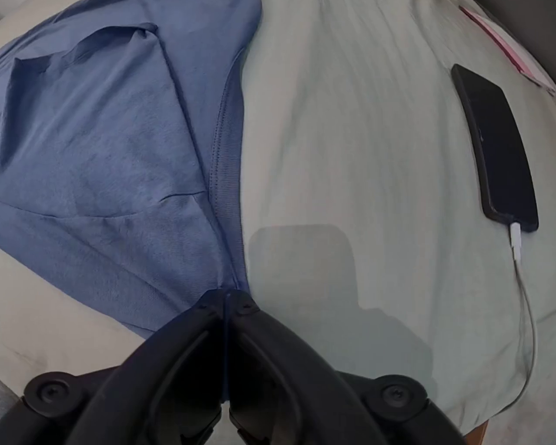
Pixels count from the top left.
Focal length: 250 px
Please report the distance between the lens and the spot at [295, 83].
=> 0.162 metres
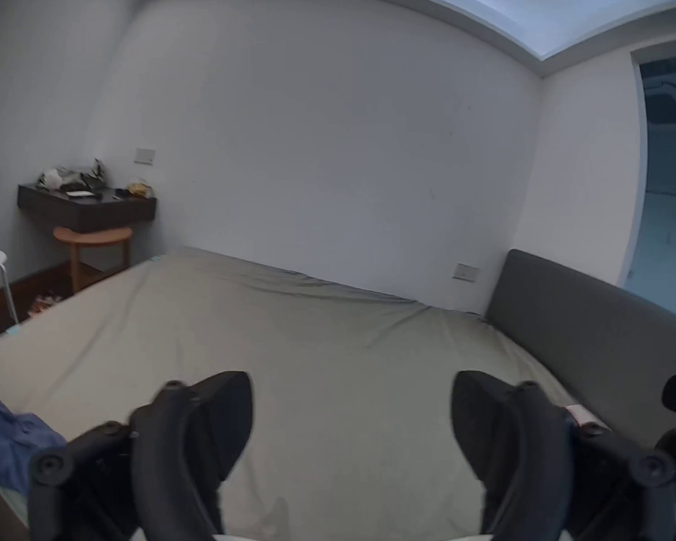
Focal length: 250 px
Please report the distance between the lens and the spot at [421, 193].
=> 1.349 metres
